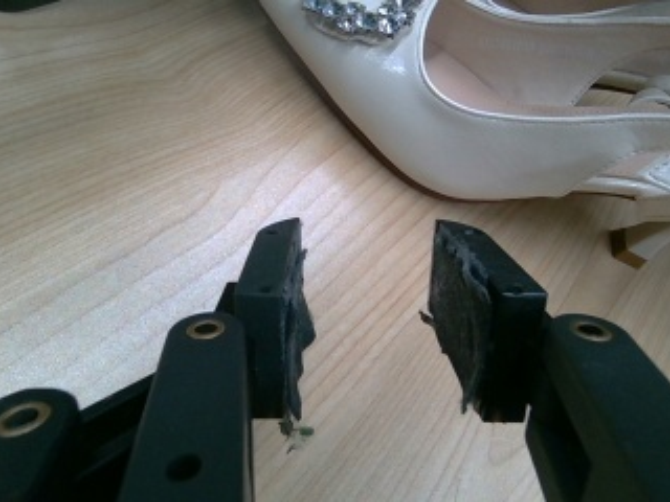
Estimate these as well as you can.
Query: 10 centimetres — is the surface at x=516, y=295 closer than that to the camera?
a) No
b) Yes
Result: b) Yes
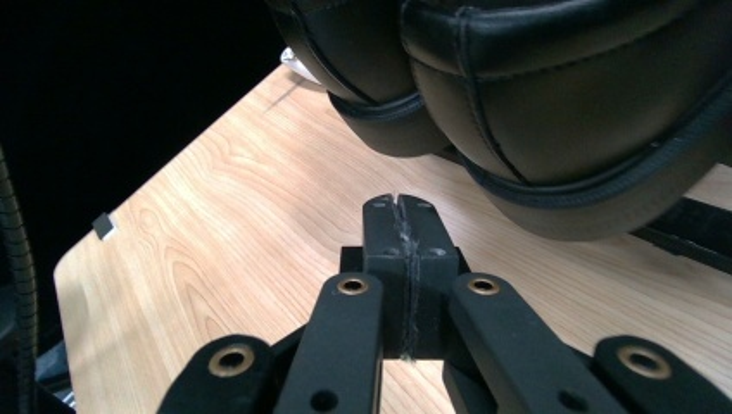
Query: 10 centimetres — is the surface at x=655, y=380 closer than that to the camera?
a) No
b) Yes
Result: b) Yes
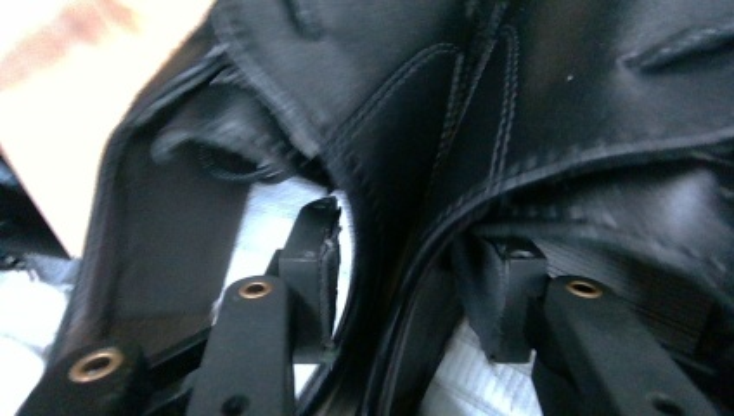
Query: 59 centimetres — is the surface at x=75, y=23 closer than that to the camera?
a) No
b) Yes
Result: b) Yes
